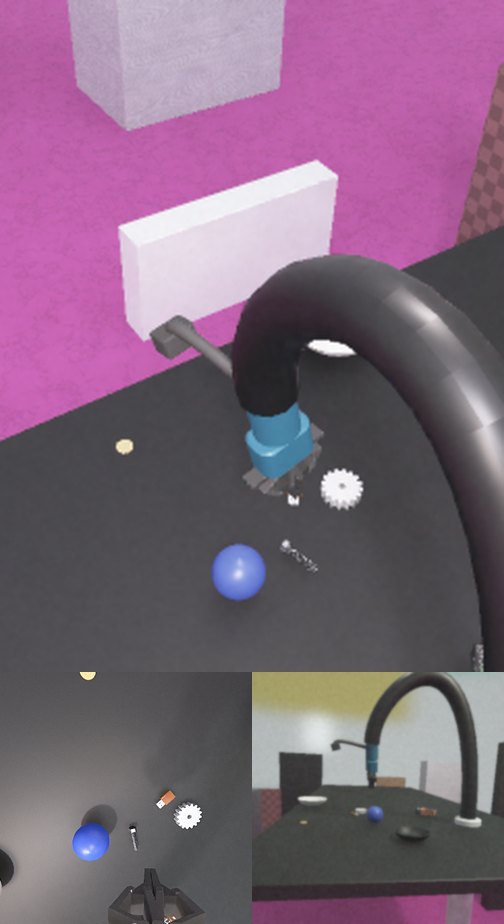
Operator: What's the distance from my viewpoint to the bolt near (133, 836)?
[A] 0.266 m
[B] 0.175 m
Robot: [A]
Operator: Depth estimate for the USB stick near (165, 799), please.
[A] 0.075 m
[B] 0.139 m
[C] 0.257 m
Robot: [C]
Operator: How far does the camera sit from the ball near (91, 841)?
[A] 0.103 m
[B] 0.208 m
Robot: [B]
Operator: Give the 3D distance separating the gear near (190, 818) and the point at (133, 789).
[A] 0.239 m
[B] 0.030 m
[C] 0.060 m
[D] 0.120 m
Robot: [D]
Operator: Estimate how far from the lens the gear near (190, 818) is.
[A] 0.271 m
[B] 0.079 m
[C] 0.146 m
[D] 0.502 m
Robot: [A]
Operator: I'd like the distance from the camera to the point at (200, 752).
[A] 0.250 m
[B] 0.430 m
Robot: [A]
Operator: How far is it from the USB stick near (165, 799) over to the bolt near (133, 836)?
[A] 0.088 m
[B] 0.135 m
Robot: [A]
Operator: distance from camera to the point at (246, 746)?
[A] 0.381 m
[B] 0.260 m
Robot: [B]
